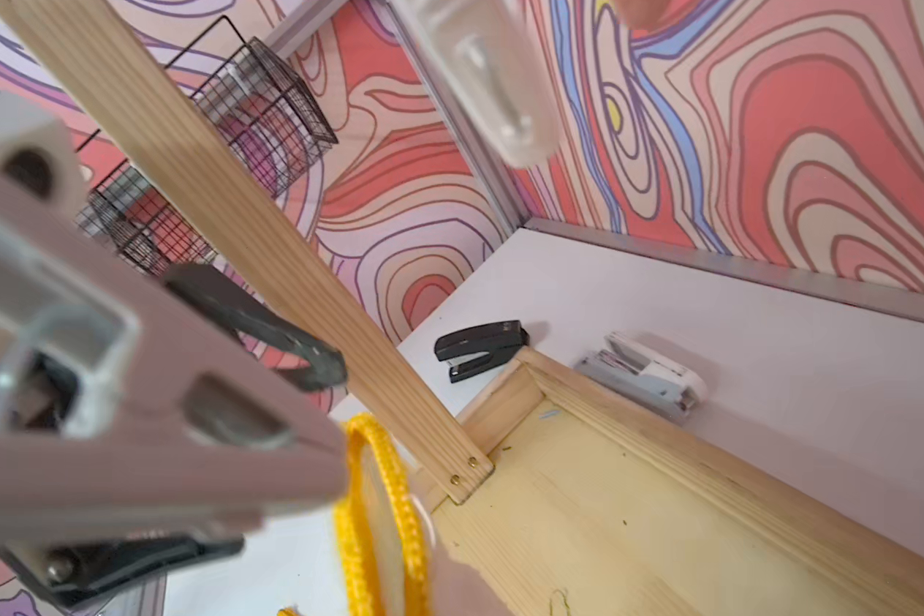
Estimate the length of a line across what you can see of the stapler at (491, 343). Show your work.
Real size ≈ 9.7 cm
Edges: (443, 361), (526, 331)
Size in pixels = sqrt((526 - 443)^2 + (361 - 331)^2) = 88 px
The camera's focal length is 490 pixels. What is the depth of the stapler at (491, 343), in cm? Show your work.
Depth = focal length * real size / size in pixels = 490 * 9.7 / 88 = 54.0 cm
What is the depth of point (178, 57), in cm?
58.2
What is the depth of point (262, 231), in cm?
32.3
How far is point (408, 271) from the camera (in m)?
0.771
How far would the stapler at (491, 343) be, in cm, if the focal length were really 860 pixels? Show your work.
Depth = focal length * real size / size in pixels = 860 * 9.7 / 88 = 94.8 cm
